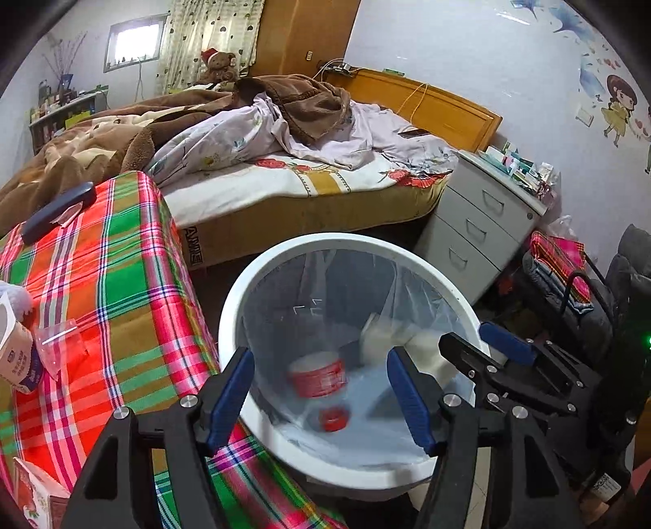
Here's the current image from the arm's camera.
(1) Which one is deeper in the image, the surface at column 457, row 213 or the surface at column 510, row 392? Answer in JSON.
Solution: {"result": "surface at column 457, row 213"}
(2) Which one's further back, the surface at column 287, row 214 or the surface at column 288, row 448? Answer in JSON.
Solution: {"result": "surface at column 287, row 214"}
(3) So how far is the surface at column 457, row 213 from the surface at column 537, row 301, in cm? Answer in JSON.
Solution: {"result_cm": 47.2}
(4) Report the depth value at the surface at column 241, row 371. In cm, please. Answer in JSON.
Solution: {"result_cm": 9.8}
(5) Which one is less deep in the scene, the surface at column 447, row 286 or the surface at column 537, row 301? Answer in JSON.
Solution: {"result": "surface at column 447, row 286"}
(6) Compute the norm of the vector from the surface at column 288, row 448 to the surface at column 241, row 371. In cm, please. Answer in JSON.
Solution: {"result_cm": 6.2}
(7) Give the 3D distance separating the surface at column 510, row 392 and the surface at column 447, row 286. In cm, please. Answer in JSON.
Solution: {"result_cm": 16.4}
